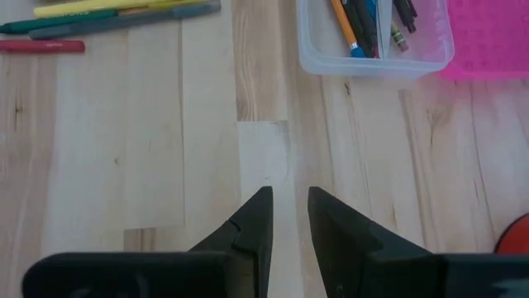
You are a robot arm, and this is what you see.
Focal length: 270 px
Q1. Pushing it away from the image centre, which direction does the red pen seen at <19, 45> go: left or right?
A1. left

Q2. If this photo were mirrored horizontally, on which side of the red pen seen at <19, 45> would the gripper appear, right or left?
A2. left

